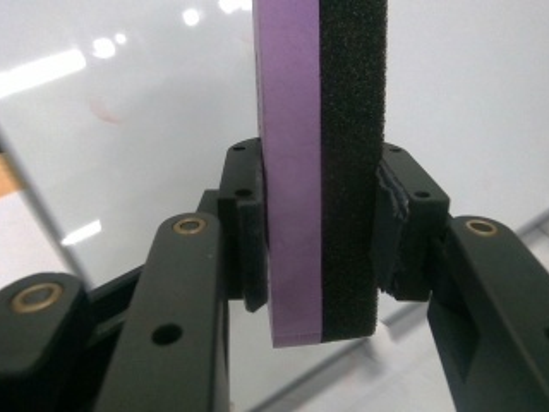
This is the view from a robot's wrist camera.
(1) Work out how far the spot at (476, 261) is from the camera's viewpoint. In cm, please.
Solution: 6.8cm
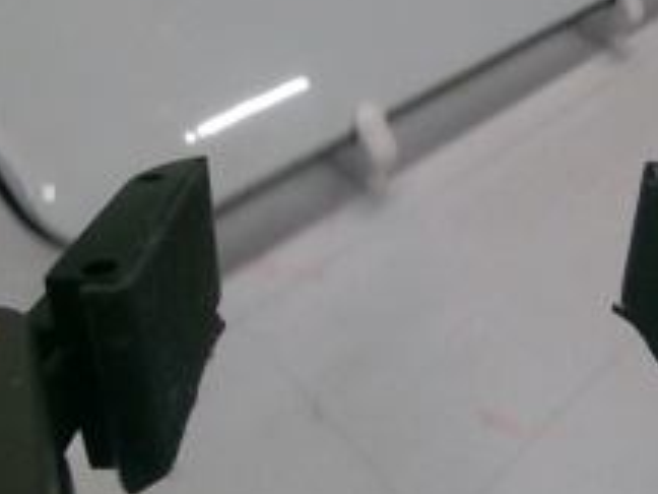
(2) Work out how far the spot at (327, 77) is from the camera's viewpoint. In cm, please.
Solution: 23.6cm
